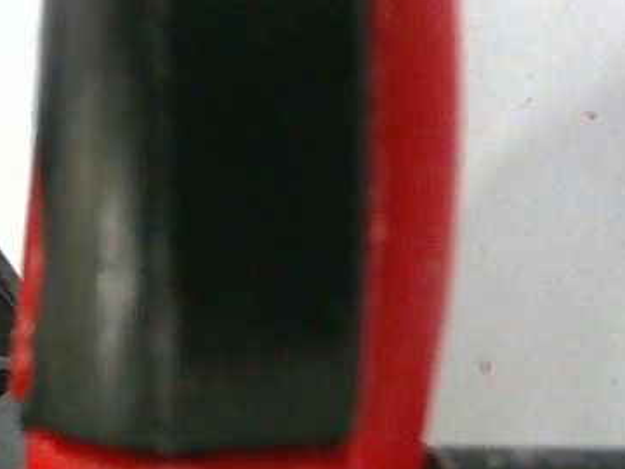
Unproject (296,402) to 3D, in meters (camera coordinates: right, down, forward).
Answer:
(-0.001, 0.010, 0.046)

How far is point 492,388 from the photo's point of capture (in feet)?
1.02

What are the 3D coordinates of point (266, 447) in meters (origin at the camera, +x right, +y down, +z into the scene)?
(-0.003, 0.013, 0.045)

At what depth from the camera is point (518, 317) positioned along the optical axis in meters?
0.33

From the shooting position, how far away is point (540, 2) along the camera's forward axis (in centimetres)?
40.7

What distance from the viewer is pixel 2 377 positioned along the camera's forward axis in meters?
0.15

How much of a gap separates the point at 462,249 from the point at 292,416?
0.30 meters

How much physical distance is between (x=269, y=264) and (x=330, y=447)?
0.039 ft

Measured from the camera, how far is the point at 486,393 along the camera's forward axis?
1.020 feet

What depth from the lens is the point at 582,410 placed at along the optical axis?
307 millimetres

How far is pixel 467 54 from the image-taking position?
0.39 m

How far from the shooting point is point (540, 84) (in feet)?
1.25

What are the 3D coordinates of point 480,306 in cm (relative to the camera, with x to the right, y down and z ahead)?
(6.8, 3.0, 32.8)

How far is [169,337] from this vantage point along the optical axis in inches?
1.71
